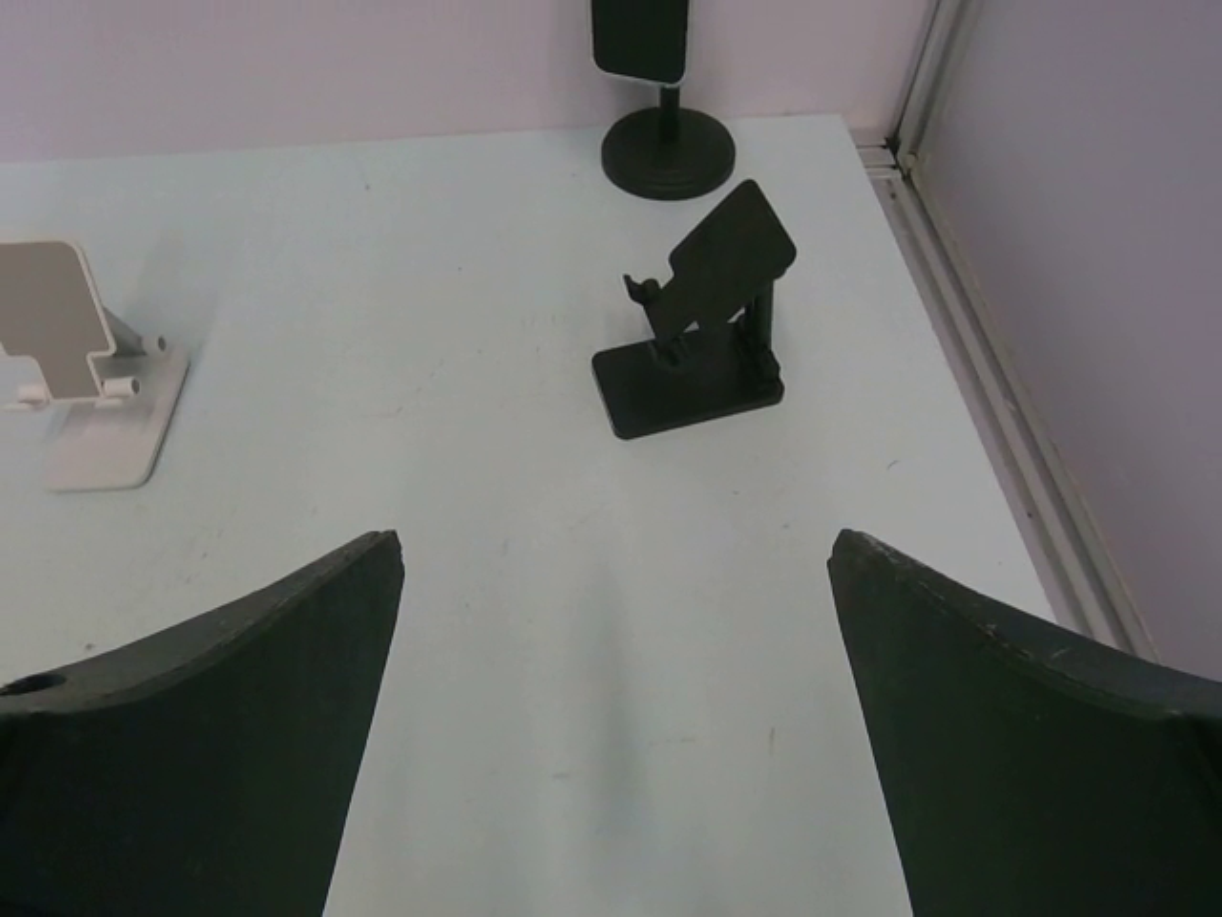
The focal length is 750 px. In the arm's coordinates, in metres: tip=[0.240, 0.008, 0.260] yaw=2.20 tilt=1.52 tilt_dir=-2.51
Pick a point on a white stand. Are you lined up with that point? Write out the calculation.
White stand: at (96, 373)
Where the gripper would land, going straight down: (635, 808)
Gap right in the picture ≈ -0.312 m
Gap up in the picture ≈ 0.224 m
Picture right, in the arm's axes = (cos(yaw), sin(yaw)) = (cos(2.20), sin(2.20)) = (-0.589, 0.808)
Picture up, in the arm's axes = (-sin(yaw), cos(yaw)) = (-0.808, -0.589)
Move = gap right * picture right + gap up * picture up = -0.312 * (-0.589, 0.808) + 0.224 * (-0.808, -0.589) = (0.003, -0.384) m
Goal = tip + move = (0.240, 0.008) + (0.003, -0.384) = (0.243, -0.376) m
Distance to move = sqrt(0.003^2 + (-0.384)^2) = 0.384 m
Lined up (within 0.02 m)? 0.384 >= 0.02, so no
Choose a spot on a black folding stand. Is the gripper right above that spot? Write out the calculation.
Black folding stand: at (715, 371)
Where the gripper would land, going straight down: (635, 808)
Gap right in the picture ≈ 0.056 m
Gap up in the picture ≈ 0.261 m
Picture right, in the arm's axes = (cos(yaw), sin(yaw)) = (cos(2.20), sin(2.20)) = (-0.589, 0.808)
Picture up, in the arm's axes = (-sin(yaw), cos(yaw)) = (-0.808, -0.589)
Move = gap right * picture right + gap up * picture up = 0.056 * (-0.589, 0.808) + 0.261 * (-0.808, -0.589) = (-0.244, -0.108) m
Goal = tip + move = (0.240, 0.008) + (-0.244, -0.108) = (-0.004, -0.100) m
Distance to move = sqrt((-0.244)^2 + (-0.108)^2) = 0.267 m
Lined up (within 0.02 m)? 0.267 >= 0.02, so no
